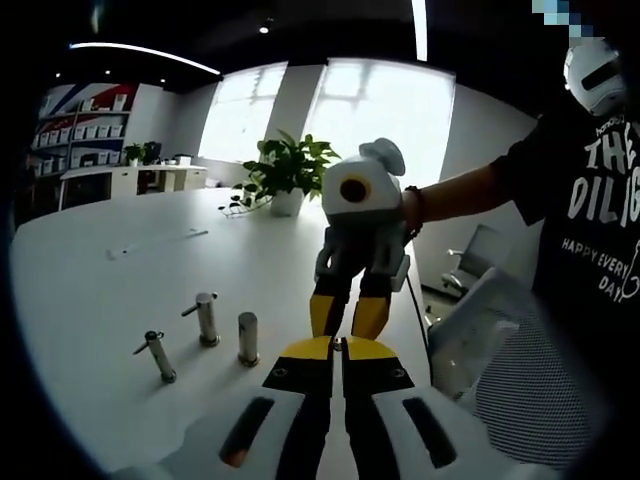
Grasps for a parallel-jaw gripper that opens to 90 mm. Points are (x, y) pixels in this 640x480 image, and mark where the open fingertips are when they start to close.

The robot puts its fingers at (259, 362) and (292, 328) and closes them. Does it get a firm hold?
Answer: No

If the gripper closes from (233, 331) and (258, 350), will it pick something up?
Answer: Yes

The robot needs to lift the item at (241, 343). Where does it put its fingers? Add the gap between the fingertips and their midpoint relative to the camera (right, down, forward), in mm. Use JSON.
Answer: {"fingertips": [[228, 337], [266, 340]], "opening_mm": 41, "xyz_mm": [-90, 101, 195]}

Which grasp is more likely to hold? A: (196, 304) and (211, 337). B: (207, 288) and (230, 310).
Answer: A

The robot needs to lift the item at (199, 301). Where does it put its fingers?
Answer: [[188, 343], [214, 302]]

